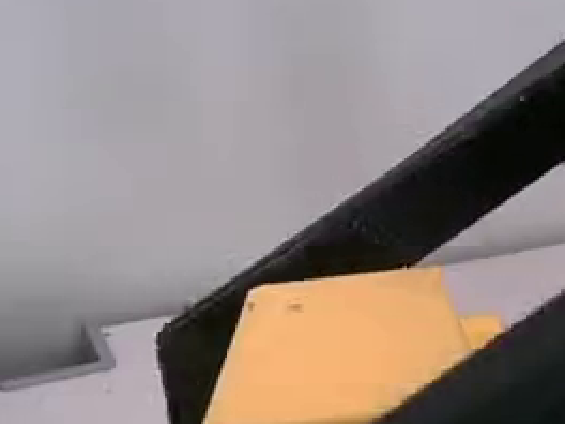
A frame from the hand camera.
Prompt: Give me the depth of the point at column 454, row 163.
(A) 7.8 in
(B) 3.9 in
(C) 15.7 in
(D) 1.9 in
Response: B

Prompt: Distance of the point at column 358, row 285 from the lens?
(A) 4.9 in
(B) 3.2 in
Response: B

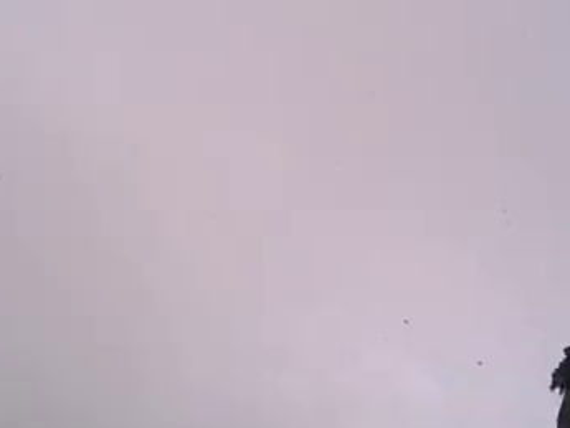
Prompt: Give me the depth of the point at column 329, row 323.
(A) 5.5 in
(B) 9.2 in
Response: B

Prompt: Distance of the point at column 519, row 63 from the lens?
(A) 11.0 in
(B) 6.9 in
Response: A

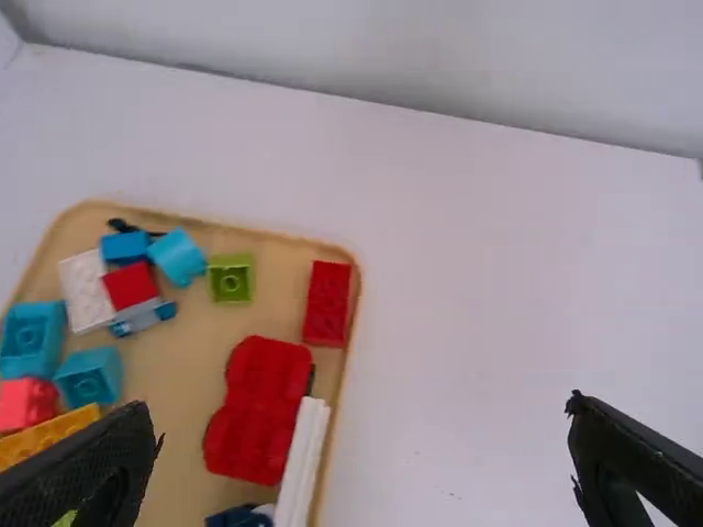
Prompt: Give me the depth of the point at column 426, row 120.
(A) 12.3 in
(B) 17.4 in
(C) 8.7 in
(D) 24.6 in
Response: B

Prompt: Distance of the point at column 298, row 505 from the lens?
(A) 28.2 in
(B) 10.1 in
(C) 16.9 in
Response: B

